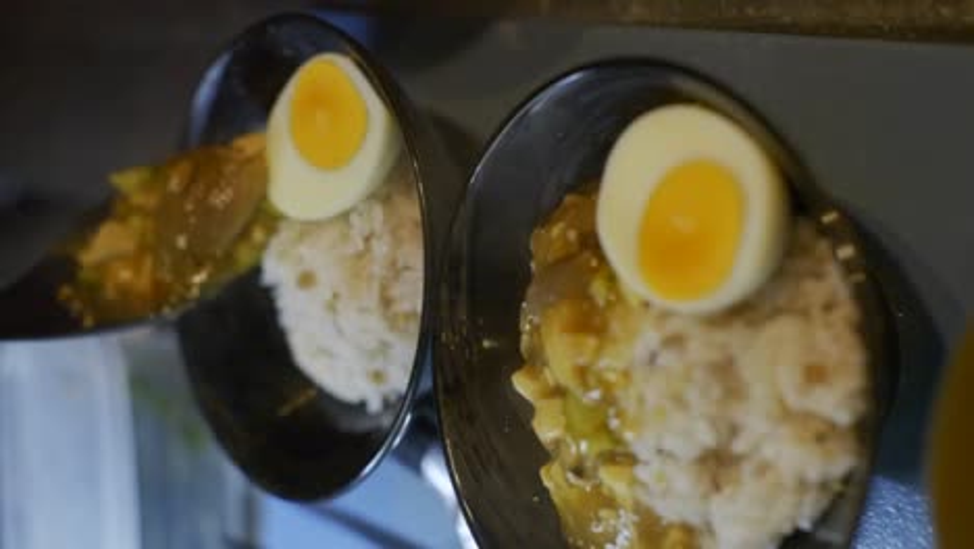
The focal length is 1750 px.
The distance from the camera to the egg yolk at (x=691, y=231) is 47 centimeters.
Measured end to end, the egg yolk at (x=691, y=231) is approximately 4 centimeters.
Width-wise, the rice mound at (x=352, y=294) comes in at 7 centimeters.
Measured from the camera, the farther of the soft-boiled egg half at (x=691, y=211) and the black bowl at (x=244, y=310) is the black bowl.
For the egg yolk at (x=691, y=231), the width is 3 centimeters.
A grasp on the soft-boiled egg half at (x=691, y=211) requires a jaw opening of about 5 centimeters.
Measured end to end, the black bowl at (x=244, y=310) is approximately 17 centimeters.
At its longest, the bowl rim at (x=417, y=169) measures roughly 14 centimeters.
